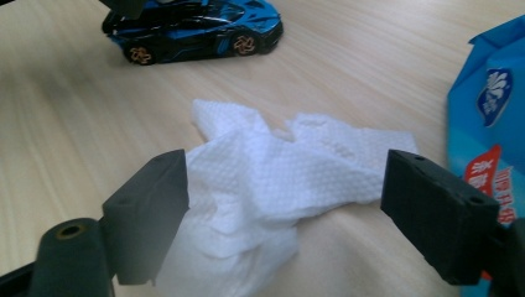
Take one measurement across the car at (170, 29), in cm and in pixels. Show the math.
Actual span ≈ 14.3 cm
Opposite edges: (108, 36), (280, 19)
Span in the image = √((280 - 108)² + (36 - 19)²) = 173 px
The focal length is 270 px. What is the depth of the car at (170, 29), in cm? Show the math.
Depth = focal length × actual span / span in the image = 270 × 14.3 / 173 = 22.3 cm
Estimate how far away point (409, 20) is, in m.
0.23
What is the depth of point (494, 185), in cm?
10.4
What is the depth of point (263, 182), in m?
0.12
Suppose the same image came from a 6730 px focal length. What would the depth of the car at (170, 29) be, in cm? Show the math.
Depth = focal length × actual span / span in the image = 6730 × 14.3 / 173 = 556.3 cm
